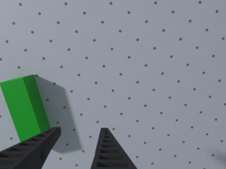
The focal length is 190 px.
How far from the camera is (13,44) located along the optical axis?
0.833ft

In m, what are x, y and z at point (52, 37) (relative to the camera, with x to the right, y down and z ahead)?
(-0.080, -0.063, 0.251)

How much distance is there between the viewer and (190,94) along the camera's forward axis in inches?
10.31

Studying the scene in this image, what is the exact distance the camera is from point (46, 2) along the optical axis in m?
0.243

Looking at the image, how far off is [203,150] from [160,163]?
69 millimetres

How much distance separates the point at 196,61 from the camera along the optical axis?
253 millimetres

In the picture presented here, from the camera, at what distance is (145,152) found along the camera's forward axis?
0.280 metres

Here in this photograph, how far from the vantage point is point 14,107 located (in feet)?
0.786

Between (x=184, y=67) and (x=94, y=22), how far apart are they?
13.7 cm

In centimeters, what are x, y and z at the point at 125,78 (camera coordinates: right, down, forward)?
(1.8, -0.8, 26.0)

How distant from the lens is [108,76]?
0.259m

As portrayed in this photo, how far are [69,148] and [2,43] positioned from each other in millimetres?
174

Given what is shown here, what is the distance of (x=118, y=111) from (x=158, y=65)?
0.087 meters

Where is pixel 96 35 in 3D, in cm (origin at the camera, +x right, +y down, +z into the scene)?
(-2.1, -6.6, 24.9)

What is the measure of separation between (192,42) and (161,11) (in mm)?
60

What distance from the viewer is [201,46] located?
24.9 cm

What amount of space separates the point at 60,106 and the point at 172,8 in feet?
0.667

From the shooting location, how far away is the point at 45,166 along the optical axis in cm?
28.8
